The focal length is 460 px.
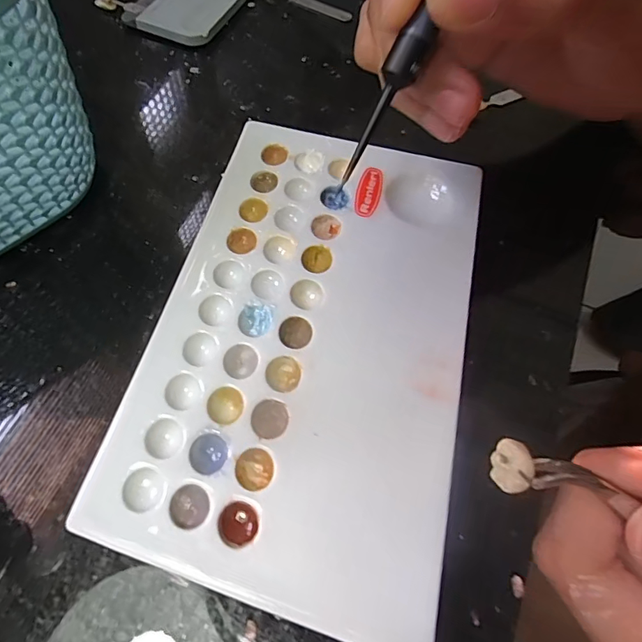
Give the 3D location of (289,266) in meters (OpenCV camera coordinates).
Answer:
(-0.011, -0.019, 0.155)

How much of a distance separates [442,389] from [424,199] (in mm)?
71

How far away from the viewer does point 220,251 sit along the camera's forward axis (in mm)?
155

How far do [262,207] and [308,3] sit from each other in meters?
0.146

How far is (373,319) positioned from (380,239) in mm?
30

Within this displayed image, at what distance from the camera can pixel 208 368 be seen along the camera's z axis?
13.9cm

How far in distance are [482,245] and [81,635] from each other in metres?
0.227

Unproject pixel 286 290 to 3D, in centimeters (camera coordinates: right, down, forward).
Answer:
(-1.2, -1.1, 15.1)

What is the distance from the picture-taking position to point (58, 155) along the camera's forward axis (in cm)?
14.0

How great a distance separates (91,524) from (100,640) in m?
0.028

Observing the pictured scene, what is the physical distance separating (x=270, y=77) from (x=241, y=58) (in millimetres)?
20

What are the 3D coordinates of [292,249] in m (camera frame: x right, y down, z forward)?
(-0.010, -0.025, 0.158)

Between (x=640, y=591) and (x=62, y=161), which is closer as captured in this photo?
(x=640, y=591)

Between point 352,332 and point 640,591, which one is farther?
point 352,332

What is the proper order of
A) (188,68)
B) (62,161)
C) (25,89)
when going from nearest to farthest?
(25,89), (62,161), (188,68)

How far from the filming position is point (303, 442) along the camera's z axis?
0.133 meters

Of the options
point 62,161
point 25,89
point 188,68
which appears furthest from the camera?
point 188,68

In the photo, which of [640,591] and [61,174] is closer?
[640,591]

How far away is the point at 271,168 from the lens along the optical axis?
171mm

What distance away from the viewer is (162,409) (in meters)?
0.133

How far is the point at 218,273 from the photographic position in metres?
0.152

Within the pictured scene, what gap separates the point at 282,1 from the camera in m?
0.233

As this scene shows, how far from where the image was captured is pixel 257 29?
22.2cm
